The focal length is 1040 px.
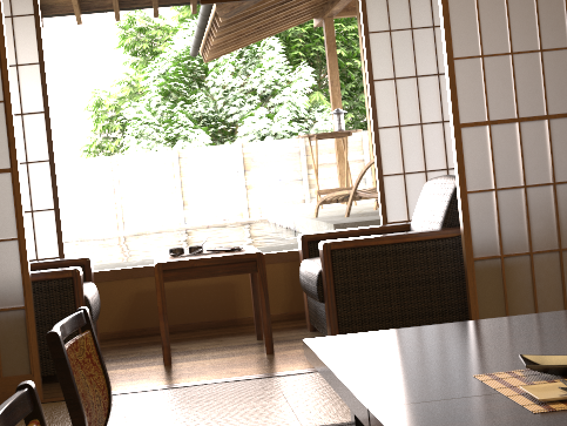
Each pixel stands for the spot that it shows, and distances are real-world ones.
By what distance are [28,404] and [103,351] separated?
3.89 metres

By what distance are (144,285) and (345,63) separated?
522 inches

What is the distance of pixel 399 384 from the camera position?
2.44m

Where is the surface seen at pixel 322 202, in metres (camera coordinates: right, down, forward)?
(0.31, -0.09, 8.35)

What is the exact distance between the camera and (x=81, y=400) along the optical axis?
265 cm

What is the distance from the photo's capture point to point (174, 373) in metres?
4.78

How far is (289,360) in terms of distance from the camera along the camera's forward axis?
485cm

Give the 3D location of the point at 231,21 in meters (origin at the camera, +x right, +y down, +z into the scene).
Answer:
(-0.43, -1.59, 8.63)

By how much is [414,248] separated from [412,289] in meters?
0.19

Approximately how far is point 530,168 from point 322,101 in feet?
38.0

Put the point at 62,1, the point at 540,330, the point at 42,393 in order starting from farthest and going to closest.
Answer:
the point at 62,1 → the point at 42,393 → the point at 540,330

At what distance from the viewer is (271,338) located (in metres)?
5.07

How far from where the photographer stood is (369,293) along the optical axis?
16.1ft

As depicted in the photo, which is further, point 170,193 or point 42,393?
point 170,193

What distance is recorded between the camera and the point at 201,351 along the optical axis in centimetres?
534

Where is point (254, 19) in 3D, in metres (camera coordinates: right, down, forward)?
(-0.26, -1.72, 9.22)

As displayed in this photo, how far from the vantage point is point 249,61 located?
59.6 ft

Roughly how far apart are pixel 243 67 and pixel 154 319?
12209 millimetres

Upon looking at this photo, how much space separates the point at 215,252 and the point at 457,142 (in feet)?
4.45

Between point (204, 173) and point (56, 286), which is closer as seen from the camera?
point (56, 286)

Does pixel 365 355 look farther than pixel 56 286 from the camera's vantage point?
No

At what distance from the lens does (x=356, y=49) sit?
1884 centimetres

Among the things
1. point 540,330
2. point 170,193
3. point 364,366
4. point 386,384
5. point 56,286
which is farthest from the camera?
point 170,193
